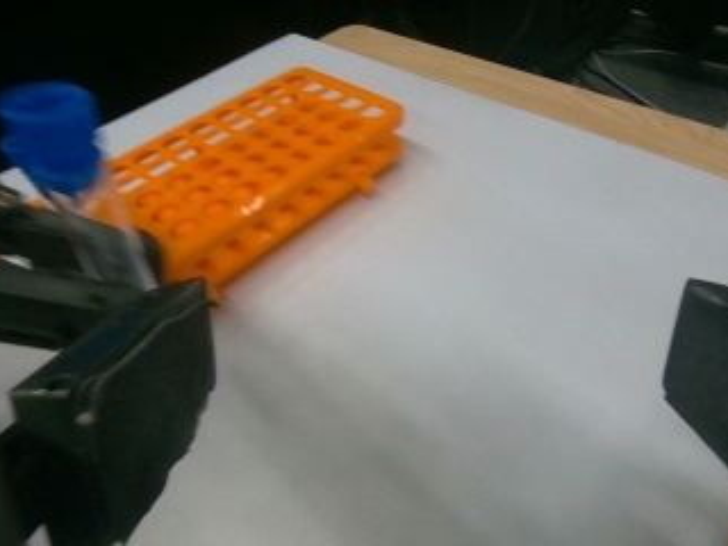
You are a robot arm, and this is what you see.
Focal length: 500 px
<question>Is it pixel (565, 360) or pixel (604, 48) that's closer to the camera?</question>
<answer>It looks like pixel (565, 360) is nearer.</answer>
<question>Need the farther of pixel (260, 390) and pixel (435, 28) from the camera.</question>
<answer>Pixel (435, 28) is further.</answer>
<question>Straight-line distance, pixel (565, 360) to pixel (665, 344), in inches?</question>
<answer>About 2 inches, straight-line.</answer>
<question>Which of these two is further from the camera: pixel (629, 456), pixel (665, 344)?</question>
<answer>Pixel (665, 344) lies farther out.</answer>
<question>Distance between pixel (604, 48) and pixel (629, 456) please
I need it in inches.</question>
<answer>About 76 inches.</answer>
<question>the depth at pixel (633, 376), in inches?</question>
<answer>10 inches from the camera.</answer>
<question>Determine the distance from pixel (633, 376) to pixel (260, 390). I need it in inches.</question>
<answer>I'd say 8 inches.</answer>
